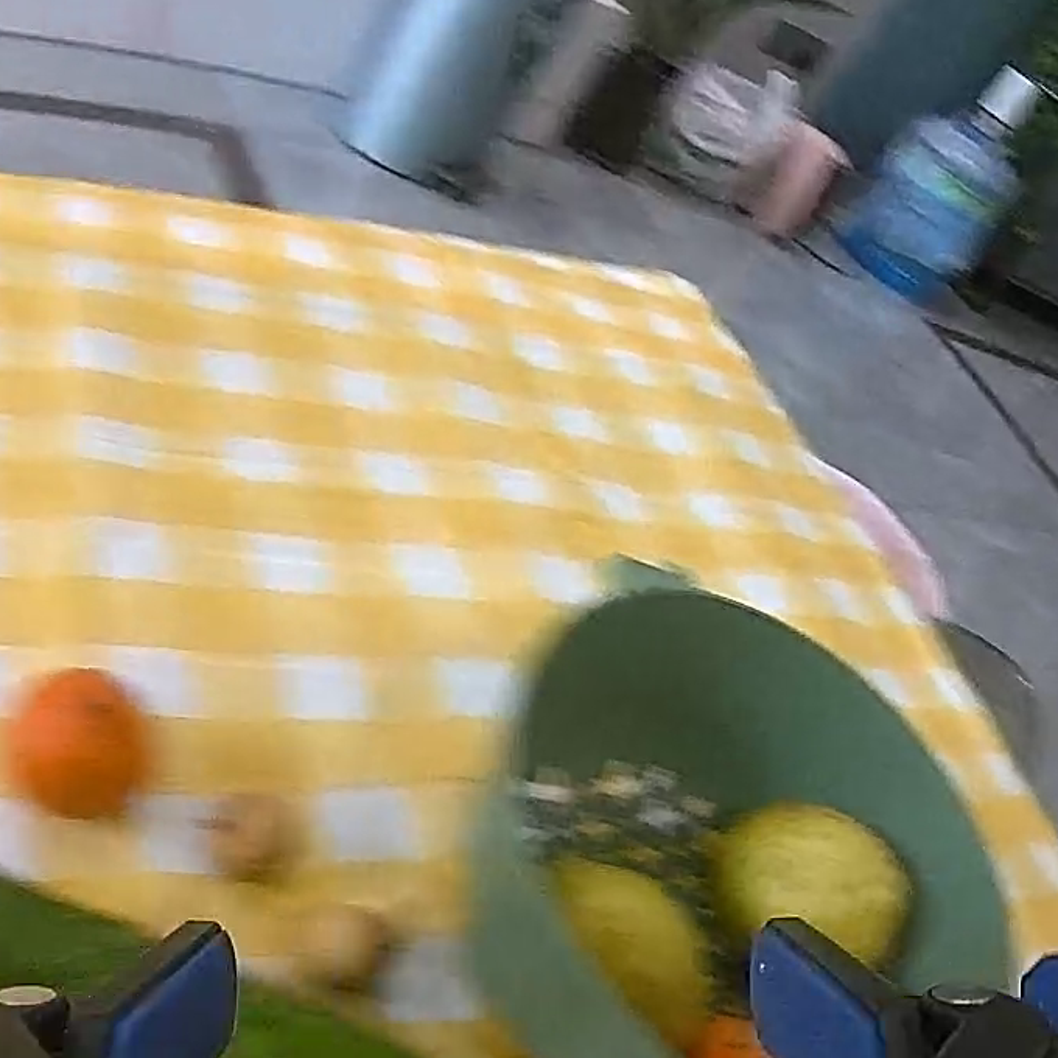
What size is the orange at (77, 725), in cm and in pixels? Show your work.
True span ≈ 4.2 cm
Edges: (77, 669), (77, 817)
Apparent span = 817 − 669 = 148 px
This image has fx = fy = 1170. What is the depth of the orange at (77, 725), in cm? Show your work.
Distance = focal length × true span ÷ apparent span = 1170 × 4.2 ÷ 148 = 33.2 cm
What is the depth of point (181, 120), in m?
1.45
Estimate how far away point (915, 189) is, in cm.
224.9
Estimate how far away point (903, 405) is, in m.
2.00
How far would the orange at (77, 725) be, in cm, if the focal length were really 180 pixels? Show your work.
Distance = focal length × true span ÷ apparent span = 180 × 4.2 ÷ 148 = 5.1 cm
